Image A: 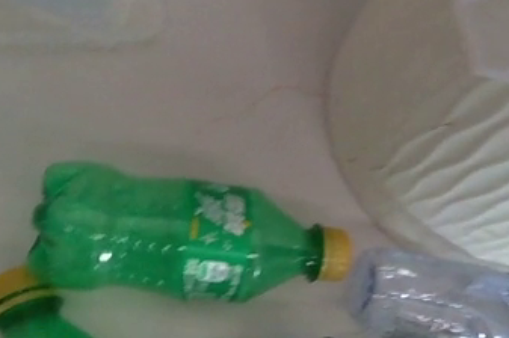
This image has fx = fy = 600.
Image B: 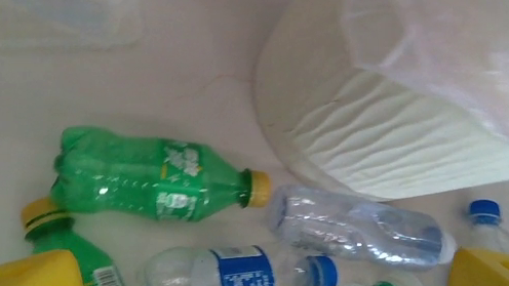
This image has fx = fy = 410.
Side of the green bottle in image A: left.
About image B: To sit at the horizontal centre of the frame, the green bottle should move right.
